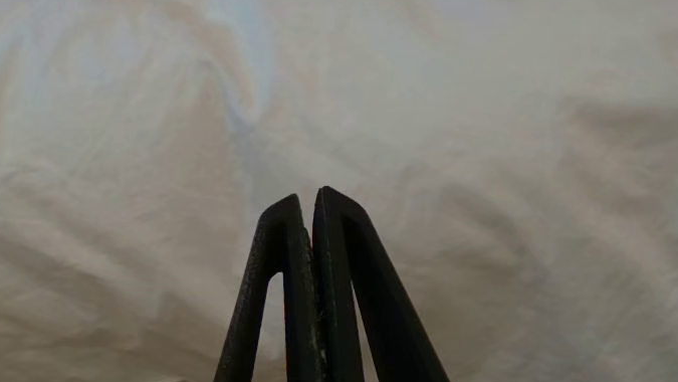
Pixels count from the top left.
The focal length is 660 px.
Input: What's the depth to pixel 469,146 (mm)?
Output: 395 mm.
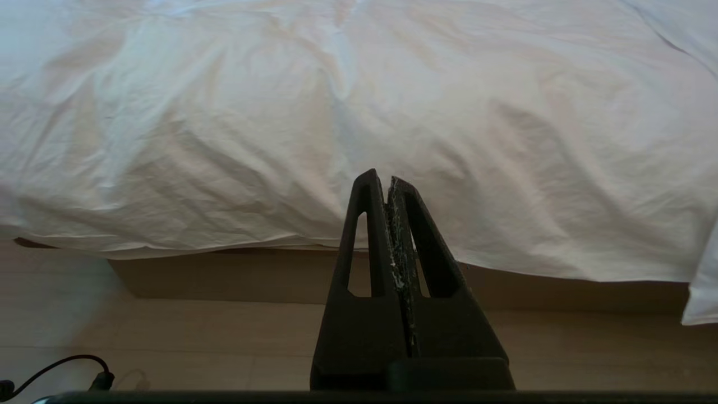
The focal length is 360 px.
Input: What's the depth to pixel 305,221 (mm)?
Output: 511 mm.
